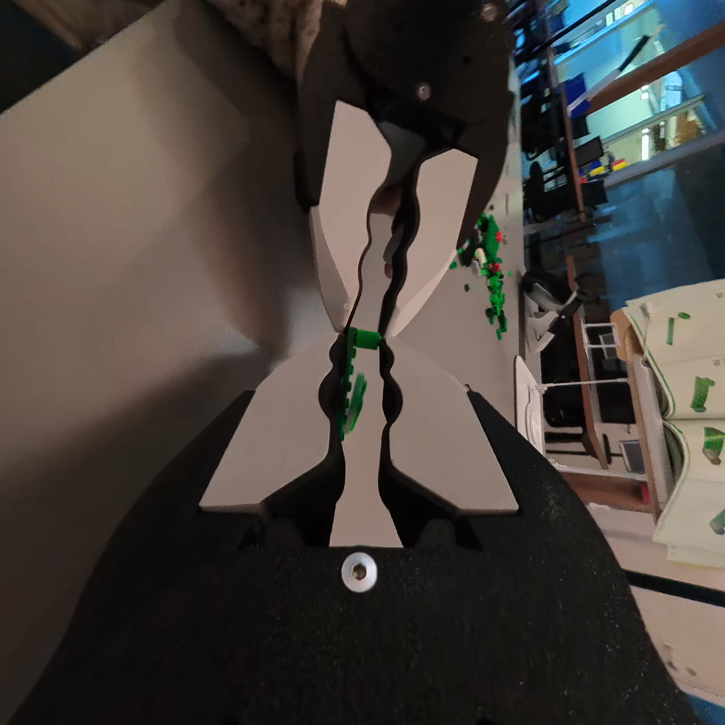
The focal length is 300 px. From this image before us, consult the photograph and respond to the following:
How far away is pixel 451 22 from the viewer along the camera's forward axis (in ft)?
0.400

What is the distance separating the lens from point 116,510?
0.100 m

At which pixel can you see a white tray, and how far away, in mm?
(528, 397), 553 mm

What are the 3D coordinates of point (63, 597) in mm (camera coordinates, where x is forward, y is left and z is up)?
(88, 86, -68)

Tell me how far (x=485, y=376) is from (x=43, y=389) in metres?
0.399

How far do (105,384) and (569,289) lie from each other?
2.369ft

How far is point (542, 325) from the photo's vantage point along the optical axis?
62.3 cm

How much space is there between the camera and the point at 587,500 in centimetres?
205.9

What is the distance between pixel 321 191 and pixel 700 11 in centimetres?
725.1

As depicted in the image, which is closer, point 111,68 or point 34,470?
point 34,470

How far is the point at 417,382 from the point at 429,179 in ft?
0.310

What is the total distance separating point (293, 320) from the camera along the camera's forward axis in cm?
16.6

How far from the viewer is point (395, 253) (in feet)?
0.478

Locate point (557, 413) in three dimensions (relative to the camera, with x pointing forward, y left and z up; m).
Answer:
(2.336, -1.495, -0.393)

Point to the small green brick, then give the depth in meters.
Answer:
[368, 340], 0.135 meters

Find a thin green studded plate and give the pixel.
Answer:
(347,391)

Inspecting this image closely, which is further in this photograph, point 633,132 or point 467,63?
point 633,132

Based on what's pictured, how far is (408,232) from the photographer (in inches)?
5.57

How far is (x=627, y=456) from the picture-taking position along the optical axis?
2.342 meters

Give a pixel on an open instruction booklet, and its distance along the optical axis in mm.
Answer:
[685,412], 387 mm

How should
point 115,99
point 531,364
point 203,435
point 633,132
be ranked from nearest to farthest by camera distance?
point 203,435, point 115,99, point 531,364, point 633,132
